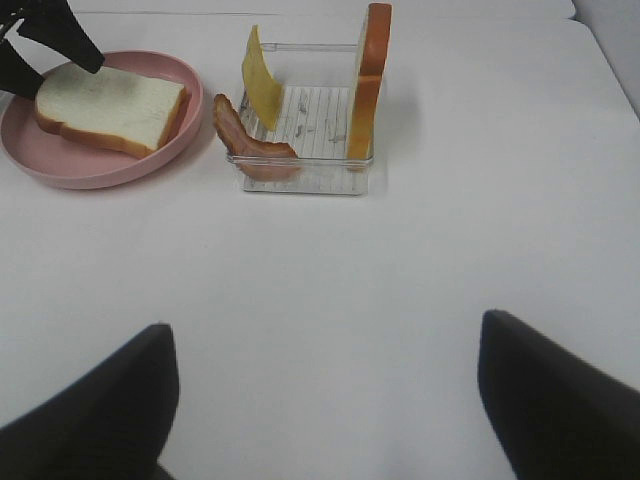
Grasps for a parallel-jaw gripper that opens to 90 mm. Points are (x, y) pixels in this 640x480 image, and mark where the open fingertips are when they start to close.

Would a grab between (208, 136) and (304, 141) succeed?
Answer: Yes

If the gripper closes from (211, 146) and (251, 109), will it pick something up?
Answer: No

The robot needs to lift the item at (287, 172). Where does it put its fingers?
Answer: [[274, 197], [284, 141]]

